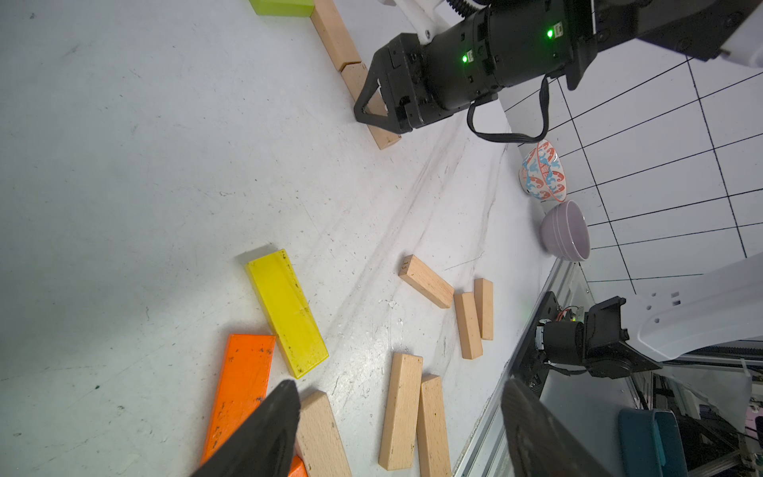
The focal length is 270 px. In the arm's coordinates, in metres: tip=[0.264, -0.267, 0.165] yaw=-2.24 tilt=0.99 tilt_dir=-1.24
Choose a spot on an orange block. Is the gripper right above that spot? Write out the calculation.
Orange block: at (242, 386)
Where the gripper would land: (272, 360)
Gap right in the picture ≈ -0.020 m
Gap up in the picture ≈ -0.013 m
Picture right, in the arm's axes = (cos(yaw), sin(yaw)) = (cos(-2.24), sin(-2.24)) = (-0.620, -0.784)
Picture up, in the arm's axes = (-sin(yaw), cos(yaw)) = (0.784, -0.620)
Move = gap right × picture right + gap up × picture up = -0.020 × (-0.620, -0.784) + (-0.013) × (0.784, -0.620) = (0.002, 0.024) m
New position = tip + move = (0.264, -0.267) + (0.002, 0.024) = (0.266, -0.243) m
Distance to move = √(0.002² + 0.024²) = 0.024 m
Lined up (within 0.02 m)? 0.024 ≥ 0.02, so no
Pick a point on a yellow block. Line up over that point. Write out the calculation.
Yellow block: at (271, 272)
Where the gripper would land: (272, 360)
Gap right in the picture ≈ -0.012 m
Gap up in the picture ≈ 0.059 m
Picture right, in the arm's axes = (cos(yaw), sin(yaw)) = (cos(-2.24), sin(-2.24)) = (-0.620, -0.784)
Picture up, in the arm's axes = (-sin(yaw), cos(yaw)) = (0.784, -0.620)
Move = gap right × picture right + gap up × picture up = -0.012 × (-0.620, -0.784) + 0.059 × (0.784, -0.620) = (0.054, -0.027) m
New position = tip + move = (0.264, -0.267) + (0.054, -0.027) = (0.318, -0.294) m
Distance to move = √(0.054² + (-0.027)²) = 0.060 m
Lined up before moving (within 0.02 m)? 0.060 ≥ 0.02, so no
